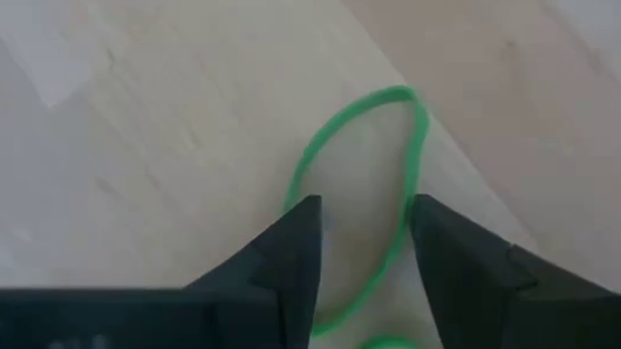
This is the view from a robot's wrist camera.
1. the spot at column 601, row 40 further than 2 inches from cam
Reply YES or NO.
YES
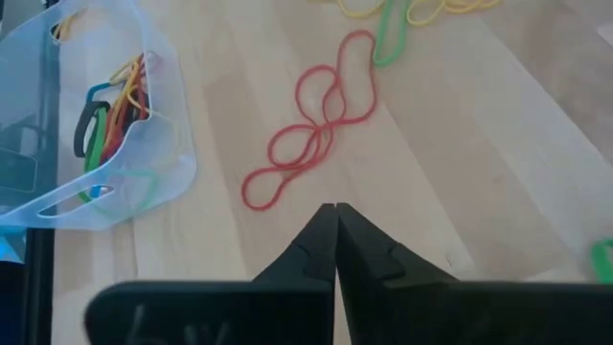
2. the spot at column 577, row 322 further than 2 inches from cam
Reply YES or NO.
NO
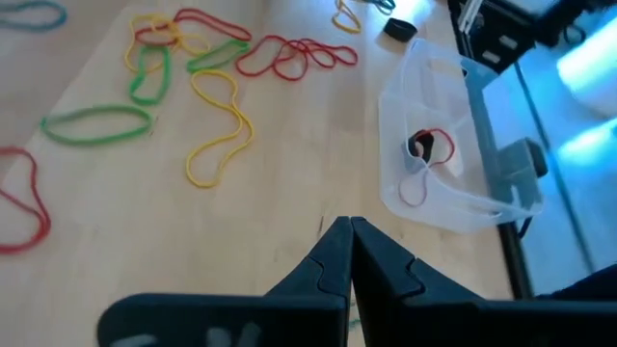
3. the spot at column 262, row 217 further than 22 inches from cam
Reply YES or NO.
NO
